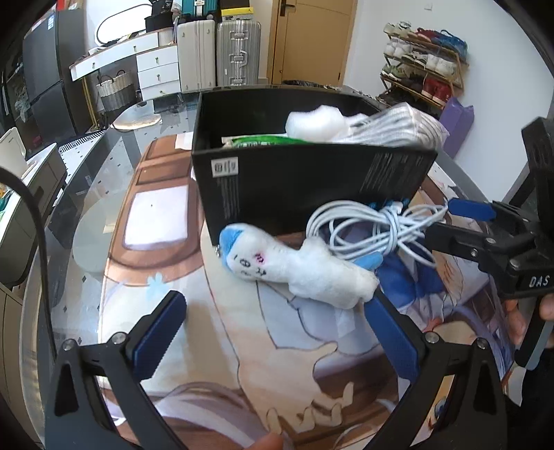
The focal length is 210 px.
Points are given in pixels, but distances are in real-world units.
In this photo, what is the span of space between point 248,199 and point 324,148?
0.162 feet

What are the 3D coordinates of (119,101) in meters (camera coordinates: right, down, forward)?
(-1.315, -1.076, 1.170)

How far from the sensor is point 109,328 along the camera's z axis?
0.313 feet

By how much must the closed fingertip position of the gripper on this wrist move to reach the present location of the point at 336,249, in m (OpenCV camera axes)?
(0.040, -0.022, 0.006)

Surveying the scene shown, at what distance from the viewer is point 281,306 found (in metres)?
0.122

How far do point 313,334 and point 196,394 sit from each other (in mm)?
76

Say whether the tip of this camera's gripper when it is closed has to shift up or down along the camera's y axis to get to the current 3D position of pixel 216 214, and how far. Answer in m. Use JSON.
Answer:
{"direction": "up", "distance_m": 0.044}

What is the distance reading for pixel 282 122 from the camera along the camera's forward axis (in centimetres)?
19.7

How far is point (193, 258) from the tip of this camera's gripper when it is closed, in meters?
0.059

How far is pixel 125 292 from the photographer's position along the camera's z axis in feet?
0.372

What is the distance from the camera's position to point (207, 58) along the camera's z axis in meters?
1.185

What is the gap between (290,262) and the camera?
0.346ft

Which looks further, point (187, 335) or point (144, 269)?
point (144, 269)

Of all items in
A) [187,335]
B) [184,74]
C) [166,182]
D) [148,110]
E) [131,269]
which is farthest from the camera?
[184,74]

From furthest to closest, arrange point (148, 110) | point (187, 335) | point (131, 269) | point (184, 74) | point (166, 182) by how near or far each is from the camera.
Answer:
point (184, 74) → point (148, 110) → point (166, 182) → point (131, 269) → point (187, 335)

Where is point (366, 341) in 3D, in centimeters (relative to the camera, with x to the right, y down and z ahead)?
(5.6, 6.9, 10.9)

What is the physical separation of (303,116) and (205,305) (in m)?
0.165

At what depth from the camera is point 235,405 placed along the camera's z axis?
0.082 metres

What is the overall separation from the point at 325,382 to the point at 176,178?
0.673ft

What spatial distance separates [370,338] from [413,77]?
1817 millimetres

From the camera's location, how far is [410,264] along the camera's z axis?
148mm

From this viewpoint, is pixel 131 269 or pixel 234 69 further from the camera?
pixel 234 69

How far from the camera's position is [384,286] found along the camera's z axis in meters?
0.134

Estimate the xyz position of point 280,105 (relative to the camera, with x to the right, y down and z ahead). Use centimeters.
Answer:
(0.4, -12.2, 18.2)

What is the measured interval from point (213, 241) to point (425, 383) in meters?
0.138

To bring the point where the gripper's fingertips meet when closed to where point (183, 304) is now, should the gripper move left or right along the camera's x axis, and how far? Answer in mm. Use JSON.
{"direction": "left", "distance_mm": 52}
